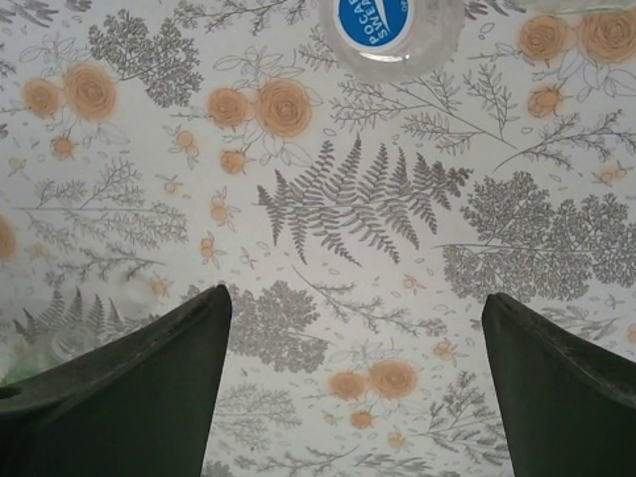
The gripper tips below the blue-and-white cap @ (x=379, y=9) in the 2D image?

yes

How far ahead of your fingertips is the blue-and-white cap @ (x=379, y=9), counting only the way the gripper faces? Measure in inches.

3.6 inches

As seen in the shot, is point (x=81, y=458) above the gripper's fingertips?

no

